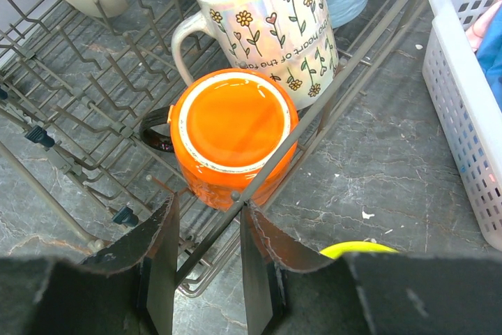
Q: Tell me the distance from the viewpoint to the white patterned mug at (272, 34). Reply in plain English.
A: It's roughly 21 centimeters from the lens.
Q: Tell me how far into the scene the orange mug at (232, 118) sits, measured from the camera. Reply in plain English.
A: That's 20 centimeters.
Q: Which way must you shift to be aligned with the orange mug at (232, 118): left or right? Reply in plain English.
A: It's right for the orange mug at (232, 118).
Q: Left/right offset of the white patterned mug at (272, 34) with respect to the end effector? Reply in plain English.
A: 4 centimeters right.
